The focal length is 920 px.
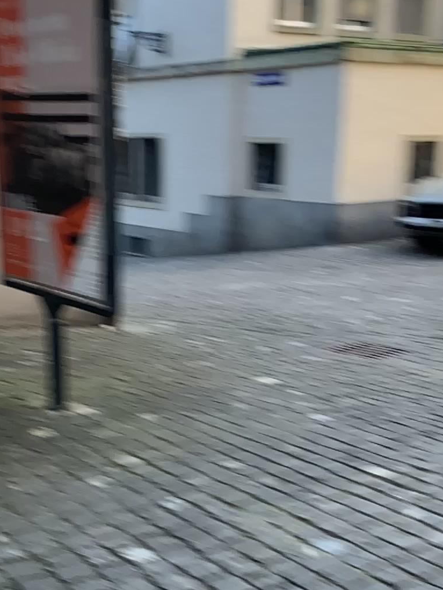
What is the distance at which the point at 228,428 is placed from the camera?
3.95 m

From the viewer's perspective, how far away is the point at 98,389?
4449 millimetres

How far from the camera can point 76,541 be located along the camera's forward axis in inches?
106

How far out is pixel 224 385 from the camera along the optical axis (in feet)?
15.5

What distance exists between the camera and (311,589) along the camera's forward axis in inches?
99.0

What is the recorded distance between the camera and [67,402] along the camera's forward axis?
4164 mm

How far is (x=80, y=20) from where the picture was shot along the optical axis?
414 centimetres

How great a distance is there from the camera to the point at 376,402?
4.52m
